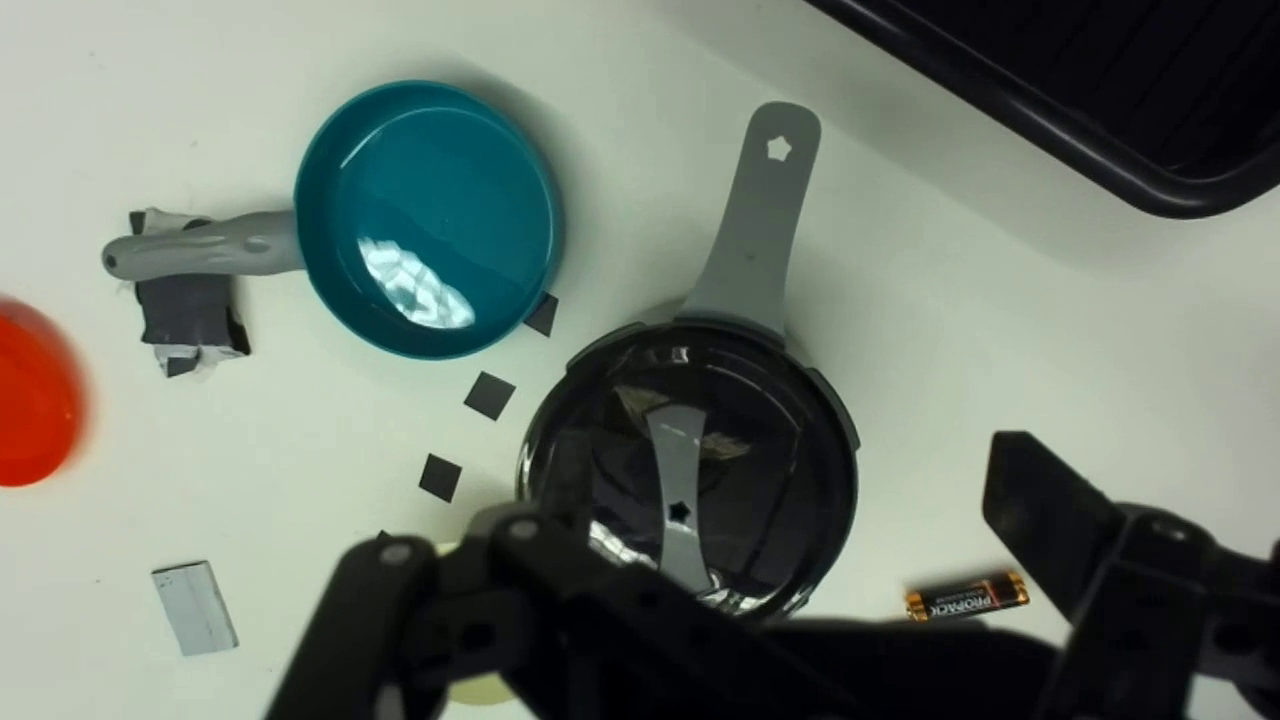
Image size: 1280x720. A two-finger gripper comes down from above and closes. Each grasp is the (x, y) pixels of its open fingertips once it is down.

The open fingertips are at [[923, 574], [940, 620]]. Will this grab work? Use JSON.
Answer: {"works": true}

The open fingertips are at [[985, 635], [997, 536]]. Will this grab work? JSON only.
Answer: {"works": true}

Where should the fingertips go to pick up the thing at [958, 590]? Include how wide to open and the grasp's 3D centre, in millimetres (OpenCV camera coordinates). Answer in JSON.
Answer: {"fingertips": [[953, 558], [968, 625]], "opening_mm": 33, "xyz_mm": [141, 103, 327]}

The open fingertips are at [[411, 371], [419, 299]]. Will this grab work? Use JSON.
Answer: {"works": true}

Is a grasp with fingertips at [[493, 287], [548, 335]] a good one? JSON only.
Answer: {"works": false, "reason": "blocked"}

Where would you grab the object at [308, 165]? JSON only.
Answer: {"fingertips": [[271, 153], [415, 176]]}

